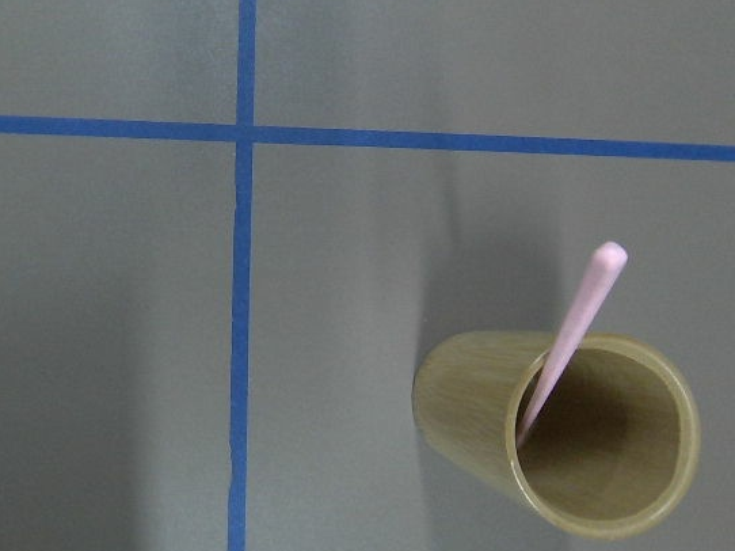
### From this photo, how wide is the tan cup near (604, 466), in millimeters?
72 millimeters.

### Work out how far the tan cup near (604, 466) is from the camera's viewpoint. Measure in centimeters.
27.7 centimeters.

